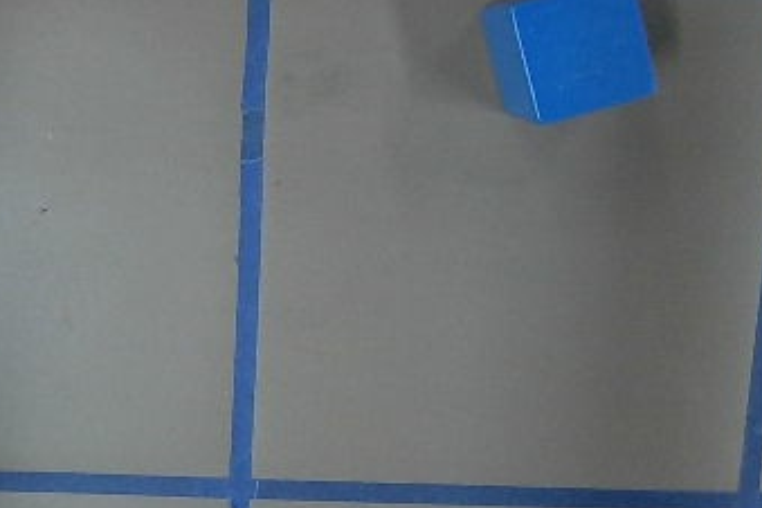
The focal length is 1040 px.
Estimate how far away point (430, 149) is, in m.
0.465
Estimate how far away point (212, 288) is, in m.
0.474
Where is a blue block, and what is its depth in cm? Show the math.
Location: (567, 46)
Edge pixels: (496, 70), (644, 33)
Apparent size = sqrt((644 - 496)**2 + (70 - 33)**2) = 153 px
True size ~ 6.1 cm
Distance from the camera = focal length * true size / apparent size = 1040 * 6.1 / 153 = 41.5 cm
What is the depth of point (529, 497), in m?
0.486
